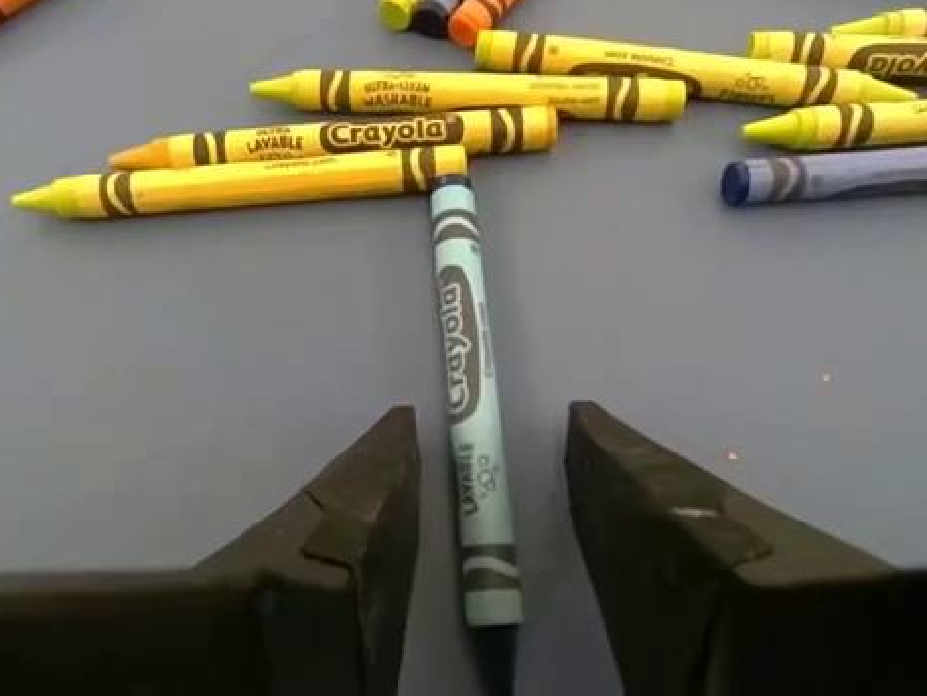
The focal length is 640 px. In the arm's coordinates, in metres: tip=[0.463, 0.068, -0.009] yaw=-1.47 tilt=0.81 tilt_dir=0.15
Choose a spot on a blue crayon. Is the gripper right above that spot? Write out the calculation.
Blue crayon: pixel (894, 174)
Where the gripper would land: (488, 446)
Gap right in the picture ~ 0.080 m
Gap up in the picture ~ 0.050 m
Picture right, in the arm's axes = (cos(yaw), sin(yaw)) = (cos(-1.47), sin(-1.47)) = (0.101, -0.995)
Picture up, in the arm's axes = (-sin(yaw), cos(yaw)) = (0.995, 0.101)
Move = gap right * picture right + gap up * picture up = 0.080 * (0.101, -0.995) + 0.050 * (0.995, 0.101) = (0.058, -0.075) m
Goal = tip + move = (0.463, 0.068) + (0.058, -0.075) = (0.521, -0.007) m
Distance to move = sqrt(0.058**2 + (-0.075)**2) = 0.095 m
Lined up (within 0.02 m)? 0.095 >= 0.02, so no
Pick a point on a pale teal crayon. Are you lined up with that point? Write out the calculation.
Pale teal crayon: pixel (466, 413)
Where the gripper would land: (488, 446)
Gap right in the picture ~ -0.004 m
Gap up in the picture ~ 0.004 m
Picture right, in the arm's axes = (cos(yaw), sin(yaw)) = (cos(-1.47), sin(-1.47)) = (0.101, -0.995)
Picture up, in the arm's axes = (-sin(yaw), cos(yaw)) = (0.995, 0.101)
Move = gap right * picture right + gap up * picture up = -0.004 * (0.101, -0.995) + 0.004 * (0.995, 0.101) = (0.004, 0.004) m
Goal = tip + move = (0.463, 0.068) + (0.004, 0.004) = (0.467, 0.072) m
Distance to move = sqrt(0.004**2 + 0.004**2) = 0.006 m
Lined up (within 0.02 m)? 0.006 < 0.02, so yes
